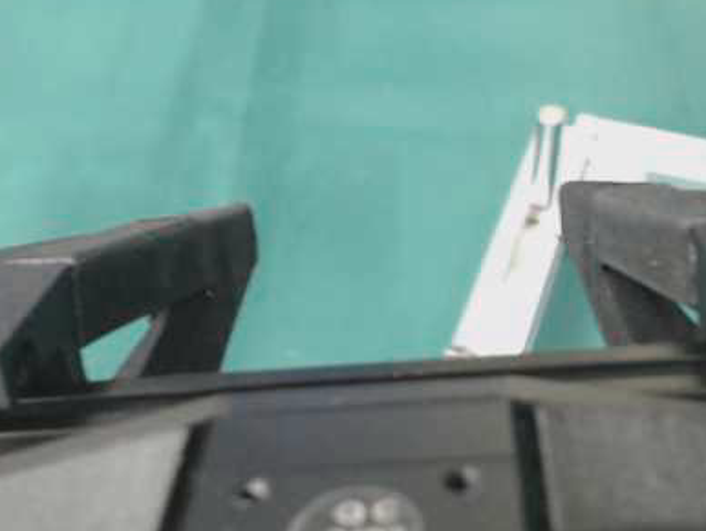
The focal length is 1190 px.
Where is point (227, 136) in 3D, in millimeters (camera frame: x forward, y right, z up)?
(565, -59, 61)

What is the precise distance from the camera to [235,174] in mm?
548

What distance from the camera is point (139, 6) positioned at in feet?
2.052

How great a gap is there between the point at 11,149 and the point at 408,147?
182 millimetres

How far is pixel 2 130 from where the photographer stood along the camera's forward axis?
0.557 meters

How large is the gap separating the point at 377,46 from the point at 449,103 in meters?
0.055

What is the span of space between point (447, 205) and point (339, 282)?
69mm

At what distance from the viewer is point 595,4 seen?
65.0cm

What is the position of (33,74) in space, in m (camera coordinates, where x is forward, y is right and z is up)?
(0.585, -0.154, 0.092)

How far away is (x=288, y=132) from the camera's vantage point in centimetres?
56.9

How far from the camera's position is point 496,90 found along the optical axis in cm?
59.7

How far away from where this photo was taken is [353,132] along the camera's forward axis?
0.571m

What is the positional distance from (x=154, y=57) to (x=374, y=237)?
0.522 feet

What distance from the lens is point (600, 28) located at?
63.6 cm

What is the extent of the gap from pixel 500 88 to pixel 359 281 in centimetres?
15.0

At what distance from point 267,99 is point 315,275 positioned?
4.57 inches

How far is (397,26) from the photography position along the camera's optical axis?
0.628 m

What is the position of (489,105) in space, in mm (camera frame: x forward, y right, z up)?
(589, 68, 80)
